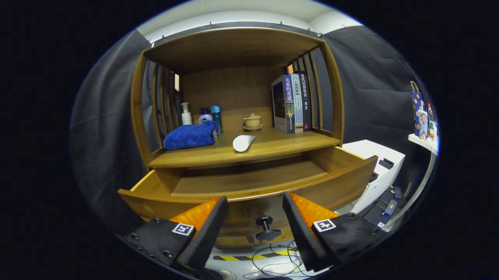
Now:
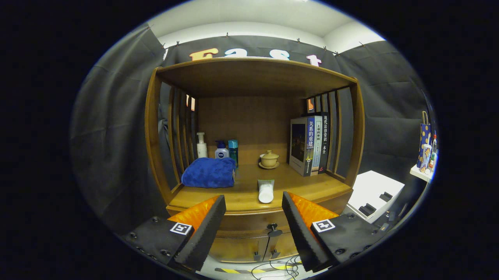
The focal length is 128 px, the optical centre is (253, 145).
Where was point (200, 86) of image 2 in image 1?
[182, 60]
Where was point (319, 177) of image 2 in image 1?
[305, 134]
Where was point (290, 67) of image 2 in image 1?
[263, 33]
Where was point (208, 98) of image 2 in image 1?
[192, 74]
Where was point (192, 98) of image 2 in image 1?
[176, 75]
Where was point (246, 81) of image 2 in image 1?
[224, 49]
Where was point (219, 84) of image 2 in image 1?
[199, 55]
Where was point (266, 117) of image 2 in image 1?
[246, 84]
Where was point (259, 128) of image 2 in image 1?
[241, 94]
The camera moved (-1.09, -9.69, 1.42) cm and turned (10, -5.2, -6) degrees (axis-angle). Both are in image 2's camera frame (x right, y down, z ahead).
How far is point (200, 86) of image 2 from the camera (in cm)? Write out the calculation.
In image 1: (182, 60)
Lens distortion: too large to triangulate
Depth ≈ 40.1 cm
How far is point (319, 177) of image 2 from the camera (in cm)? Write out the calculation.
In image 1: (305, 134)
Lens distortion: too large to triangulate
Depth ≈ 45.9 cm
